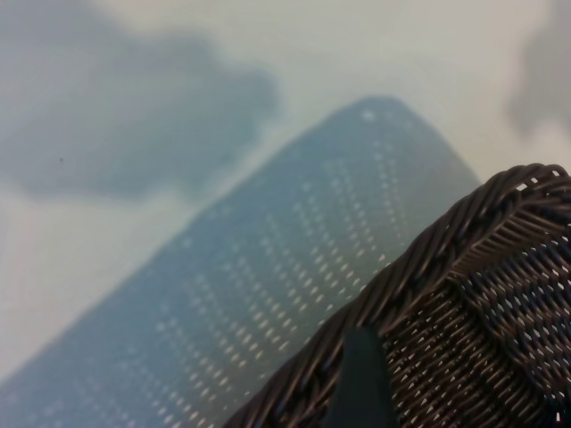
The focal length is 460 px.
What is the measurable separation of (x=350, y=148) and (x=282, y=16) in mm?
67

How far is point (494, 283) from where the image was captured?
21.4cm

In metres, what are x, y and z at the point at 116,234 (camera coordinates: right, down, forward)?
(-0.069, 0.013, 0.182)

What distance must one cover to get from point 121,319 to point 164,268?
2.5 cm

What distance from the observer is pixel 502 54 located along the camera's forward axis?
9.47 inches

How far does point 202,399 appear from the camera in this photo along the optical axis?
186mm

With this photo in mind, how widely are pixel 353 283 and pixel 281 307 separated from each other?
3.4 cm

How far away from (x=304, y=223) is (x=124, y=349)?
0.089 metres

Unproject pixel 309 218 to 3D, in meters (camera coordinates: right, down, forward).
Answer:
(0.008, 0.007, 0.203)

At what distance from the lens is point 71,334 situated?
0.176 m

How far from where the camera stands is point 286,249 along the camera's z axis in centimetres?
20.1

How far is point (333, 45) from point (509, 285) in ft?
0.450

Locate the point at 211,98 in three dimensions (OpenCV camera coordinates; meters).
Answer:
(-0.034, -0.044, 0.198)

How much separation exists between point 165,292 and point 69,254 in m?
0.039

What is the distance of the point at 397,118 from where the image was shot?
0.721 ft

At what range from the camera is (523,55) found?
244mm

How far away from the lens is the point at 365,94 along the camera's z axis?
0.217m

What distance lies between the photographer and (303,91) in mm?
209
